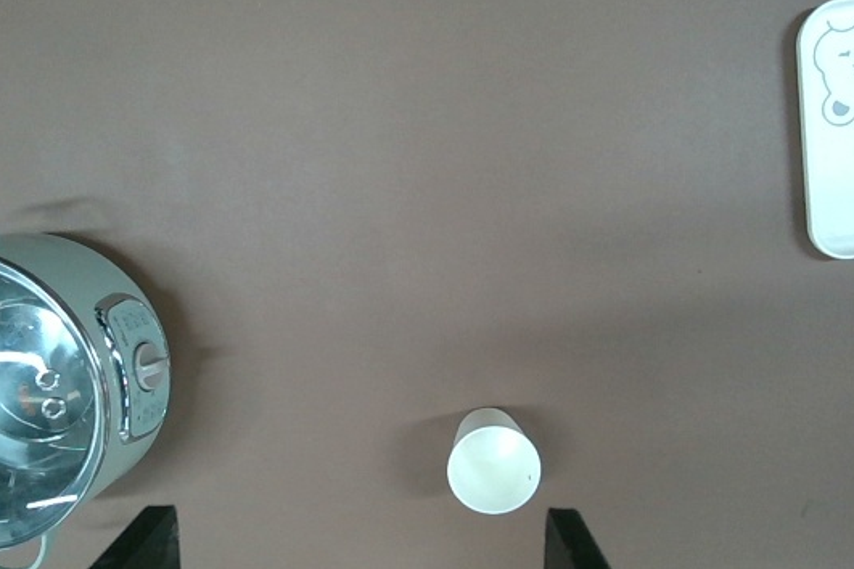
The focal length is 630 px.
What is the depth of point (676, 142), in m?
0.552
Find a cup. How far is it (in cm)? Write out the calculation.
Position in the image: (494, 468)
Endpoints: (449, 461), (539, 461)
Apparent size = 539 - 449 = 90 px
True size ≈ 7.5 cm
Distance = focal length × true size / apparent size = 630 × 7.5 / 90 = 52.5 cm
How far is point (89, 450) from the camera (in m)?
0.482
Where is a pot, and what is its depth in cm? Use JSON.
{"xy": [26, 362], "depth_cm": 51.9}
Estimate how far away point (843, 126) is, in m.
0.541
